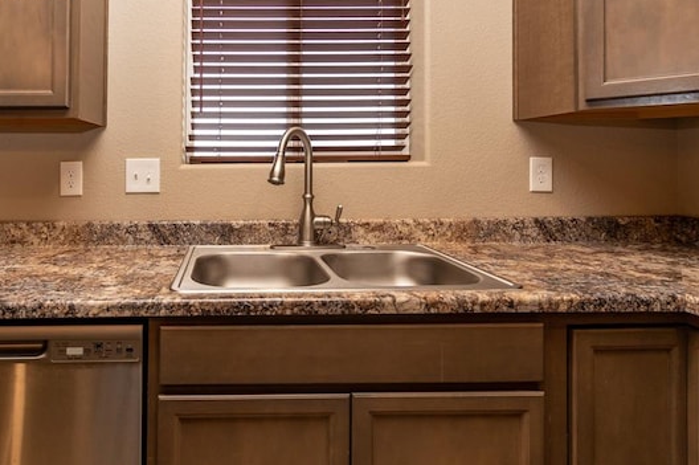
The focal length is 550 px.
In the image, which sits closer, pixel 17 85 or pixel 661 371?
pixel 661 371

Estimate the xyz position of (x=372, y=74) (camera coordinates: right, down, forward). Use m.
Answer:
(0.08, -0.54, 1.88)

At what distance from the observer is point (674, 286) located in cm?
116

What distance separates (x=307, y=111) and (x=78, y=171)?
0.76 meters

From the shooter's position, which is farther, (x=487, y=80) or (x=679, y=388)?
(x=487, y=80)

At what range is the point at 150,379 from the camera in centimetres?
104

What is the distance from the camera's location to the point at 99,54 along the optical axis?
5.36ft

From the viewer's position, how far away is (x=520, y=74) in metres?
1.79

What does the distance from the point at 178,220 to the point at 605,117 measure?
4.51 ft

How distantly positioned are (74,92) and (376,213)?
95 centimetres

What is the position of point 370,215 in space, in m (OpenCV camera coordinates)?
(0.07, -0.06, 1.81)

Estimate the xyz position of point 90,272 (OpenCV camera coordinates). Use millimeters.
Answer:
(-608, 93, 1269)

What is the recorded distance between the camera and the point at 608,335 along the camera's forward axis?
1110mm

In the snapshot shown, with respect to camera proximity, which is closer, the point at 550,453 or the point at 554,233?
the point at 550,453

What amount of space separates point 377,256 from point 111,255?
0.77 meters

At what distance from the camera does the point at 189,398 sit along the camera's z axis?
103 cm

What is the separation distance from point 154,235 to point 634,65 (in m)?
1.43

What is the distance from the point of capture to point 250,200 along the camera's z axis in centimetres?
177

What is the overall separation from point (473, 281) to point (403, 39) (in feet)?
3.22

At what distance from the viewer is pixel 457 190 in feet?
6.00

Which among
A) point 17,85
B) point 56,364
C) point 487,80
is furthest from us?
point 487,80

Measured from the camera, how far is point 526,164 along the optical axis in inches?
72.7

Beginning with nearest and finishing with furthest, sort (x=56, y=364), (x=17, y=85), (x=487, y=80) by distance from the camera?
(x=56, y=364)
(x=17, y=85)
(x=487, y=80)
